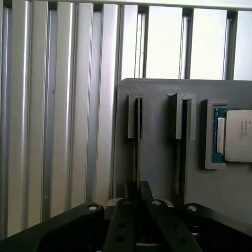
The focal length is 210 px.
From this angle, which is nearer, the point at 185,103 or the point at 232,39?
the point at 185,103

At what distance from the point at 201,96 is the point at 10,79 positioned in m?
0.172

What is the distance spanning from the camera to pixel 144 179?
0.180 metres

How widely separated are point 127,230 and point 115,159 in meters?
0.104

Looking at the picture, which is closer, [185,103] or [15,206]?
[185,103]

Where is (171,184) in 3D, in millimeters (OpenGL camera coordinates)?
(40, -51, -181)

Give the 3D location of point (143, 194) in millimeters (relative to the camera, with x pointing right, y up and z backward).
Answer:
(11, -42, -125)

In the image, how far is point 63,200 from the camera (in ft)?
0.609

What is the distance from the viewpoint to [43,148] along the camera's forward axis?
0.185 m

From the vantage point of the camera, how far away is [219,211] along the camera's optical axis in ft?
0.598

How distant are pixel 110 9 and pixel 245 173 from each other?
0.616 ft

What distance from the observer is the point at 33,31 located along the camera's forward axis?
0.182 m

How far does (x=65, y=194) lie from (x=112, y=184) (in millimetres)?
44

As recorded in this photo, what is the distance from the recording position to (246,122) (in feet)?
0.547

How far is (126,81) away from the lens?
0.589 ft

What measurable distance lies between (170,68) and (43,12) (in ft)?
0.407

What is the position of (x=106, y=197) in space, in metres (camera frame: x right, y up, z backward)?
(-0.017, -0.065, -0.186)

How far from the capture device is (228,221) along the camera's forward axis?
89 mm

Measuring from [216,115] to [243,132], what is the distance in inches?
0.97

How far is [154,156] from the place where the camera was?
180 mm

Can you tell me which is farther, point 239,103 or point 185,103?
point 239,103
